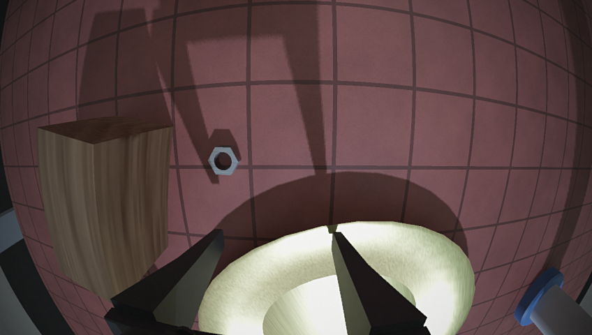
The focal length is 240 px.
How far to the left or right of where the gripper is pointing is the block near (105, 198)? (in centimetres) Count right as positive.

-7.3

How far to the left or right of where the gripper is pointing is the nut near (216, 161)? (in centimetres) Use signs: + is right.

-3.7

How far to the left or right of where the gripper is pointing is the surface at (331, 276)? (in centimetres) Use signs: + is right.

+3.5

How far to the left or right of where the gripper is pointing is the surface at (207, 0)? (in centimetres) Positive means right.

-4.4

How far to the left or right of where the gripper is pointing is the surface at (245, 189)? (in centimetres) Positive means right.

-2.1

